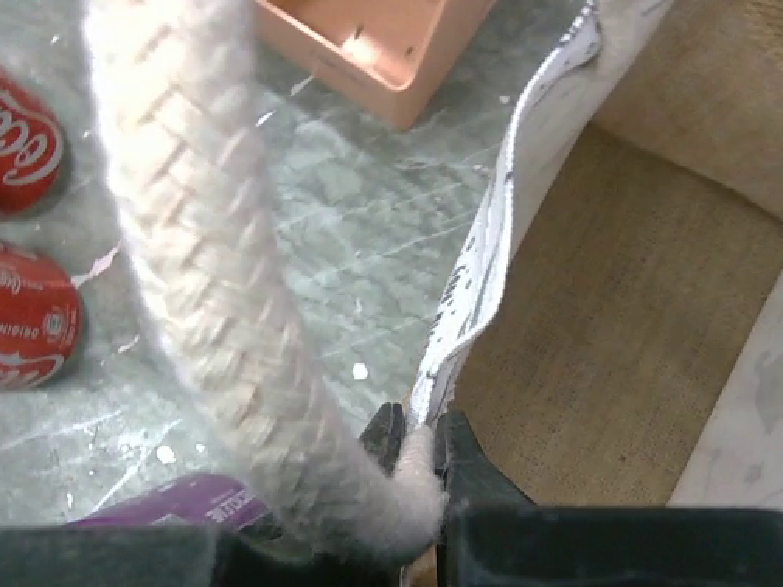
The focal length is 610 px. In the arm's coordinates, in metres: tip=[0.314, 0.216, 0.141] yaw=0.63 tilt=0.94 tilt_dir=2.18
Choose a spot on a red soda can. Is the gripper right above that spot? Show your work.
Red soda can: at (11, 311)
Spot straight below the gripper: (433, 400)
Error right in the picture ≈ -0.155 m
Error up in the picture ≈ 0.033 m
Picture right, in the arm's axes = (cos(yaw), sin(yaw)) = (cos(0.63), sin(0.63)) = (0.808, 0.589)
Picture up, in the arm's axes = (-sin(yaw), cos(yaw)) = (-0.589, 0.808)
Move = error right × picture right + error up × picture up = -0.155 × (0.808, 0.589) + 0.033 × (-0.589, 0.808) = (-0.145, -0.065) m
New position = tip + move = (0.314, 0.216) + (-0.145, -0.065) = (0.169, 0.151) m
Length of the move = √((-0.145)² + (-0.065)²) = 0.159 m
Lined up (within 0.02 m)? 0.159 ≥ 0.02, so no
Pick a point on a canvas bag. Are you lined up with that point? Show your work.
Canvas bag: at (622, 326)
Spot straight below the gripper: (433, 400)
Error right in the picture ≈ 0.088 m
Error up in the picture ≈ 0.035 m
Picture right, in the arm's axes = (cos(yaw), sin(yaw)) = (cos(0.63), sin(0.63)) = (0.808, 0.589)
Picture up, in the arm's axes = (-sin(yaw), cos(yaw)) = (-0.589, 0.808)
Move = error right × picture right + error up × picture up = 0.088 × (0.808, 0.589) + 0.035 × (-0.589, 0.808) = (0.050, 0.080) m
New position = tip + move = (0.314, 0.216) + (0.050, 0.080) = (0.364, 0.296) m
Length of the move = √(0.050² + 0.080²) = 0.094 m
Lined up (within 0.02 m)? 0.094 ≥ 0.02, so no
